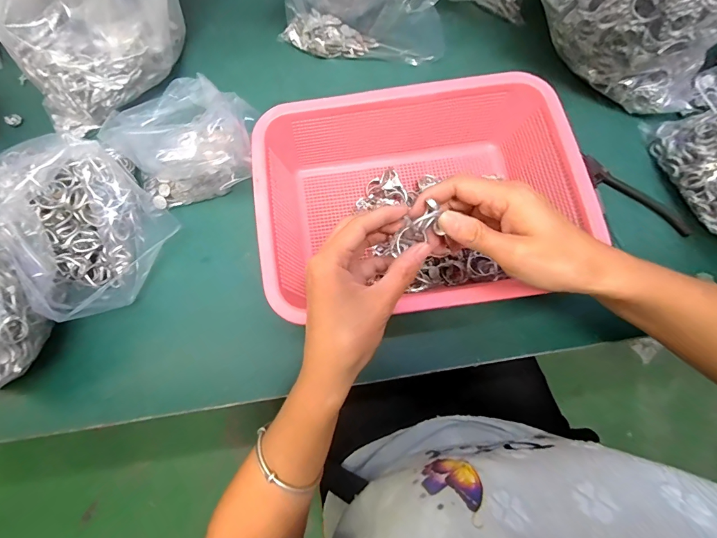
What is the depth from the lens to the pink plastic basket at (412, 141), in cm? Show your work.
Opposite edges: (254, 224), (591, 179)
Real span across the line of sight ≈ 35.2 cm
Apparent span = √((591 - 254)² + (224 - 179)²) = 340 px
Focal length ≈ 380 px
Depth = focal length × real span / apparent span = 380 × 35.2 / 340 = 39.3 cm
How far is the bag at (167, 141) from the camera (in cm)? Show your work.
Opposite edges: (139, 182), (256, 111)
Real span across the line of sight ≈ 14.8 cm
Apparent span = √((256 - 139)² + (182 - 111)²) = 137 px
Depth = focal length × real span / apparent span = 380 × 14.8 / 137 = 41.1 cm
